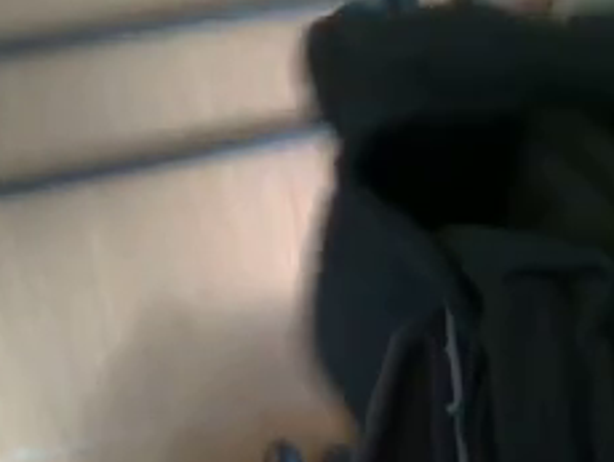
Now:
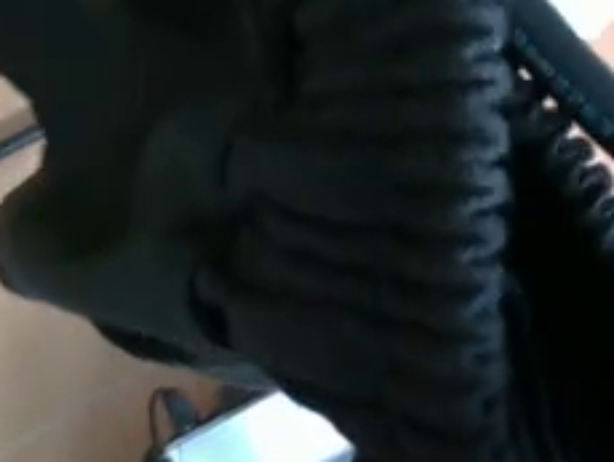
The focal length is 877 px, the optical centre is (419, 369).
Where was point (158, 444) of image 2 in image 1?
out of view
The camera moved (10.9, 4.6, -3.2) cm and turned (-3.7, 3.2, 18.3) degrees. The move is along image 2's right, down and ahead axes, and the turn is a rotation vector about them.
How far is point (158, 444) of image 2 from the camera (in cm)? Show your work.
Match in image 1: out of view, so can't triangulate
Depth by eye ≈ 96.3 cm
